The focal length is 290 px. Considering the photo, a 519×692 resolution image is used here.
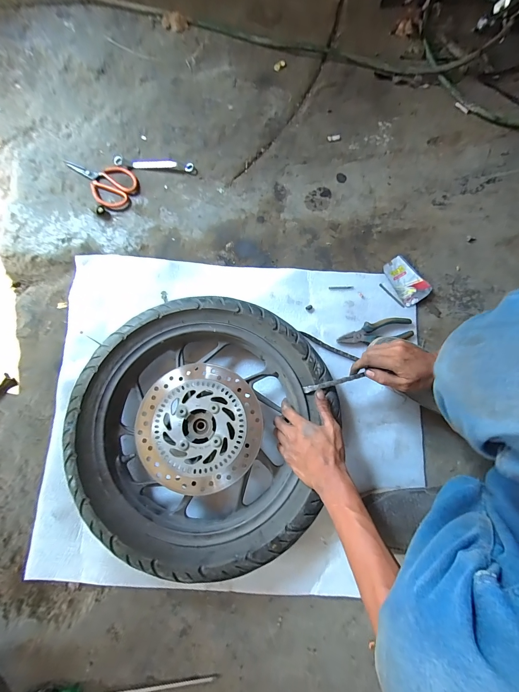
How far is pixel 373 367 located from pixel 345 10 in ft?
3.076

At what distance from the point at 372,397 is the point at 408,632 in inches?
16.66

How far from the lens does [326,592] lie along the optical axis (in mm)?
520

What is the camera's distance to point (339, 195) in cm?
67.7

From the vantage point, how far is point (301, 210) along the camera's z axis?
0.681m

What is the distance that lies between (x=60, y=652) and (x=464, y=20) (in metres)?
1.589

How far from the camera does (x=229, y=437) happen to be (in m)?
0.491

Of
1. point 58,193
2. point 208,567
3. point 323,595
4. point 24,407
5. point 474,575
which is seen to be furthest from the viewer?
point 58,193

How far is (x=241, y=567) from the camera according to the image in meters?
0.459

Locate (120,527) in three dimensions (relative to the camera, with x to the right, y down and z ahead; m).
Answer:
(-0.225, 0.294, 0.468)

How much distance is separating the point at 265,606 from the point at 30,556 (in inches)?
17.53

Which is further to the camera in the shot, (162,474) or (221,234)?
(221,234)

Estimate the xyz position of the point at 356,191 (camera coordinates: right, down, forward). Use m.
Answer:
(0.232, -0.369, 0.689)

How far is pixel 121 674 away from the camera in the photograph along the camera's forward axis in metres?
0.501

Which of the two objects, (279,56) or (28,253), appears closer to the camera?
(28,253)

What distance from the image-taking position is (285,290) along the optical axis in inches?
25.07

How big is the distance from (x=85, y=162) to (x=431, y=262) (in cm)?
85.3

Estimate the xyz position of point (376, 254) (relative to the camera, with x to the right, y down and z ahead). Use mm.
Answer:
(262, -206, 652)

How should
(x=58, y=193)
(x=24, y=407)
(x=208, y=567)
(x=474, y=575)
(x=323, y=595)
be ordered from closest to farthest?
(x=474, y=575), (x=208, y=567), (x=323, y=595), (x=24, y=407), (x=58, y=193)

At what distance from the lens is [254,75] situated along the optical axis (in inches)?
28.69

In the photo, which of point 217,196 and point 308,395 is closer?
point 308,395

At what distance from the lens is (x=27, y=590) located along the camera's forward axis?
0.541 m

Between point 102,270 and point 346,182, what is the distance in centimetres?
59.5
